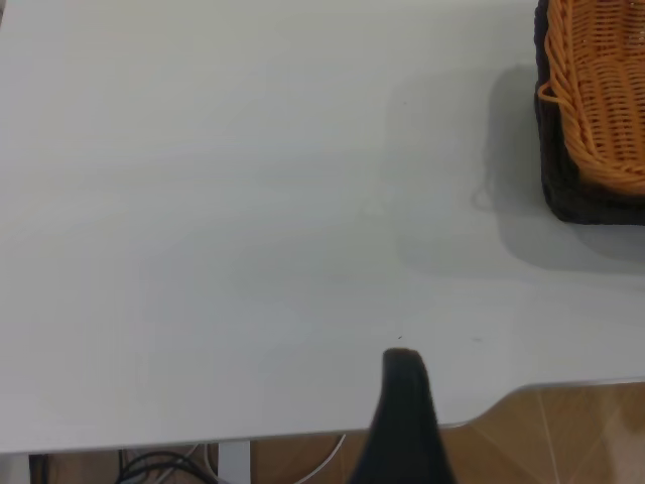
the brown floor at 564,444 depth estimate:
1482 millimeters
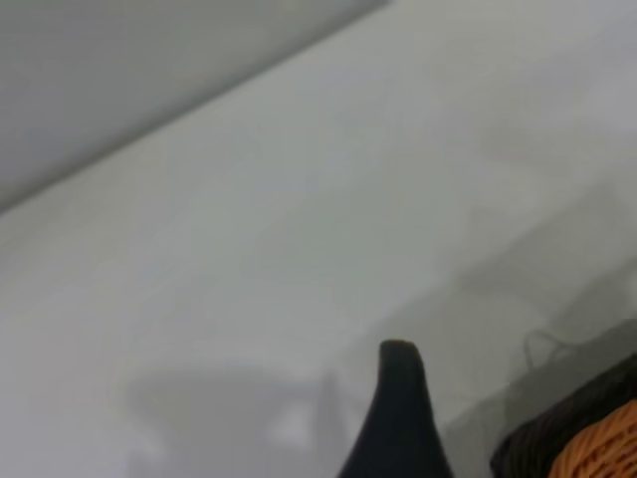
the surface at 176,387 depth estimate:
388 millimeters
